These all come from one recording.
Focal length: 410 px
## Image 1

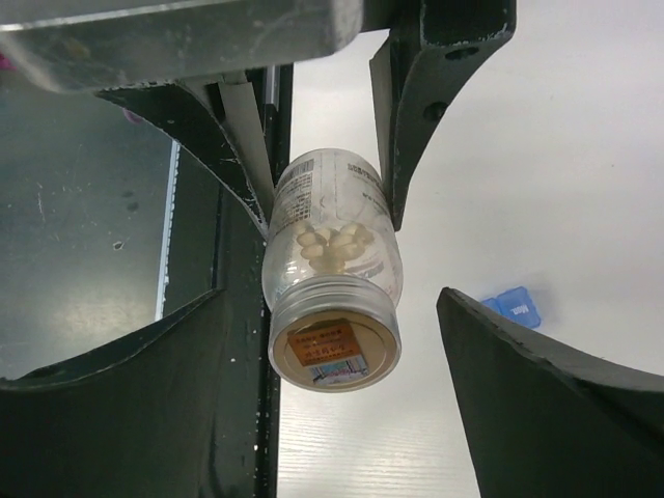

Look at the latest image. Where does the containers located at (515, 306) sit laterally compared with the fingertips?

Right 167 mm

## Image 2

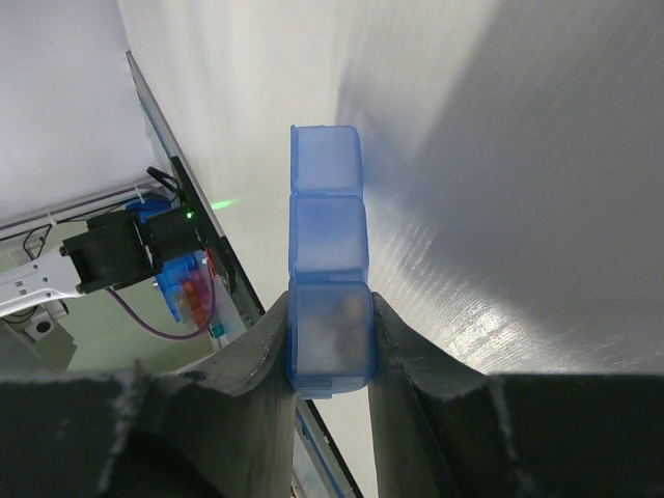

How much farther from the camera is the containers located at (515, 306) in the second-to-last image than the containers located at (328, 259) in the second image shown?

261 mm

